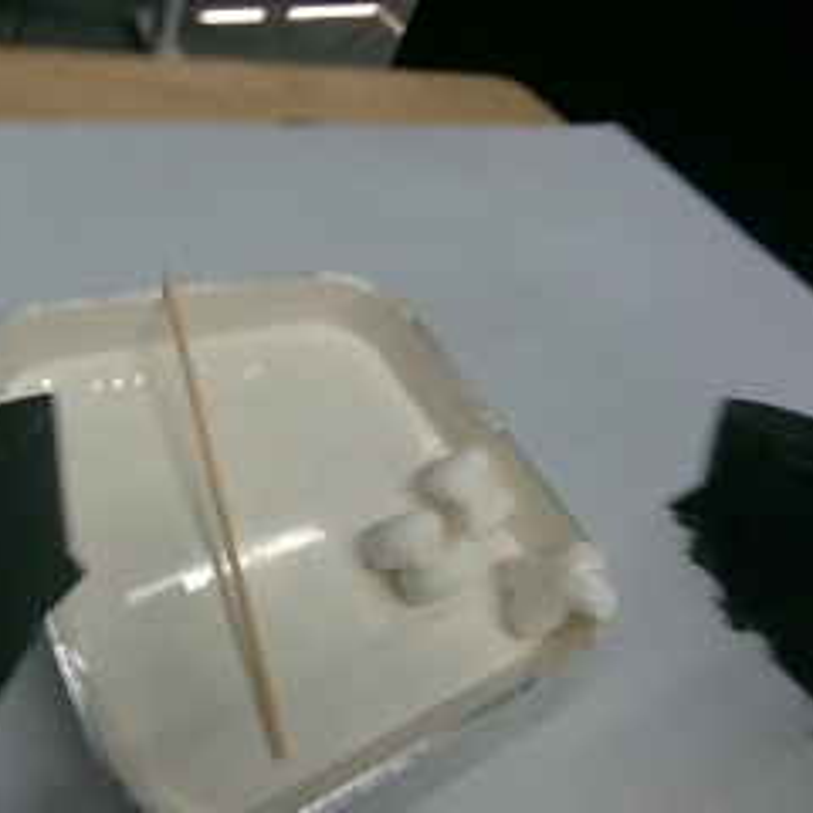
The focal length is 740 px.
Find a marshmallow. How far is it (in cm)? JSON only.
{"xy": [462, 489], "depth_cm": 22.1}
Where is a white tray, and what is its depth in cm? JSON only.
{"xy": [340, 398], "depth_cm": 25.1}
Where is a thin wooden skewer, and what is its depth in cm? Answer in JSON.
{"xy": [171, 296], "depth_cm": 23.4}
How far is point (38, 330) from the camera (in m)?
0.212
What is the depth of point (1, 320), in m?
0.203
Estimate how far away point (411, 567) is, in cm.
20.0
